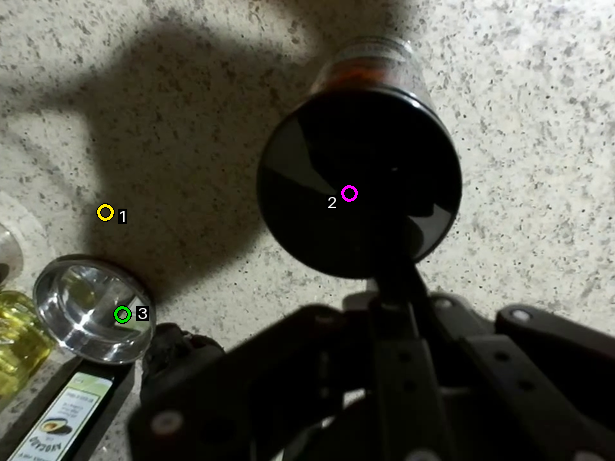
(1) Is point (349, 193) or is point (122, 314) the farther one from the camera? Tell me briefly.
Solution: Comparing point (349, 193) with point (122, 314), the object at greater depth is point (122, 314).
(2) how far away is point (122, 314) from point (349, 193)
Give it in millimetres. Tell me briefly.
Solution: The real-world distance between point (349, 193) and point (122, 314) is approximately 422 mm.
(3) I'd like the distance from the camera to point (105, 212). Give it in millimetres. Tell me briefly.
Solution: The distance from the camera to point (105, 212) is 454 mm.
